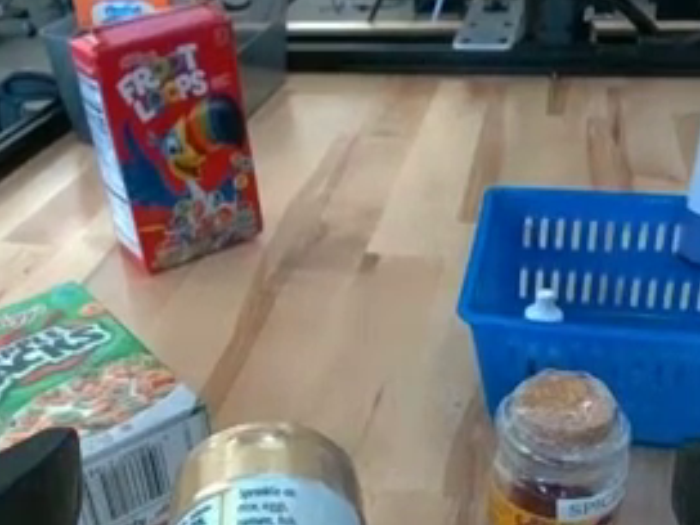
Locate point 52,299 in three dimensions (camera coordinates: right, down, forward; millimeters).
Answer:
(-144, 18, 397)

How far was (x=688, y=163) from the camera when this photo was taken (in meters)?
0.616

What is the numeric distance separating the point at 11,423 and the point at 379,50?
2.007 ft

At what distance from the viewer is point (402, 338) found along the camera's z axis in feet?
1.448

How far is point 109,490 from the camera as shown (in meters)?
0.306

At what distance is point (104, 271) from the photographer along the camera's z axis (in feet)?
1.709

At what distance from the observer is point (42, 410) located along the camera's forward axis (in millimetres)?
321

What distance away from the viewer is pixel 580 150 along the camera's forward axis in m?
0.638

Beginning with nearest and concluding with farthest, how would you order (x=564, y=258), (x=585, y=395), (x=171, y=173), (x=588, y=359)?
(x=585, y=395) < (x=588, y=359) < (x=564, y=258) < (x=171, y=173)

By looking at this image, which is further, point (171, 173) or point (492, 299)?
point (171, 173)

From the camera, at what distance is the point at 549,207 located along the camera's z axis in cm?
43.6

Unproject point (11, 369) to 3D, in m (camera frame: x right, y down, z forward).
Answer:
(-0.146, 0.046, 0.349)

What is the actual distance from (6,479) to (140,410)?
9.47 inches

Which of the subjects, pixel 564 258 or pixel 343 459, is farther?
pixel 564 258

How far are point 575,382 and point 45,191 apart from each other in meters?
0.467

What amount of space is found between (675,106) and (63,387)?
557 mm

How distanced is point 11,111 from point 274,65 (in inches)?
9.71

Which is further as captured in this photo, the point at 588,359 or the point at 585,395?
the point at 588,359

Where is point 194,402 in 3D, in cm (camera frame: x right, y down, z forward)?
(-6.1, 5.5, 32.1)

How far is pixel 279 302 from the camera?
18.72 inches

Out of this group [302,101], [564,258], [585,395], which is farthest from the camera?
[302,101]

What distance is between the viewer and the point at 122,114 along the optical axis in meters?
0.465

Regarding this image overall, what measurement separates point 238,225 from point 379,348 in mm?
147
